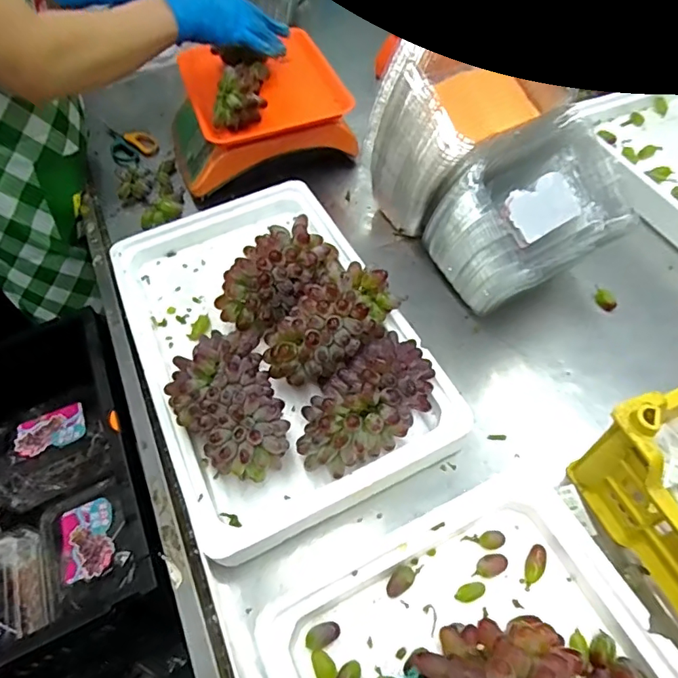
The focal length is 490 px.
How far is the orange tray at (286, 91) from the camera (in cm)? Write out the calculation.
Edge pixels: (189, 101), (330, 64)
Actual size ~ 23.7 cm
Size in the image = sqrt((330 - 189)**2 + (101 - 64)**2) = 146 px
Depth = focal length * actual size / size in the image = 490 * 23.7 / 146 = 79.5 cm
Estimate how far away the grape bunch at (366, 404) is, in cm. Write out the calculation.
Edge pixels: (421, 349), (306, 470)
Actual size ~ 17.3 cm
Size in the image = sqrt((421 - 306)**2 + (470 - 349)**2) = 167 px
Depth = focal length * actual size / size in the image = 490 * 17.3 / 167 = 50.8 cm
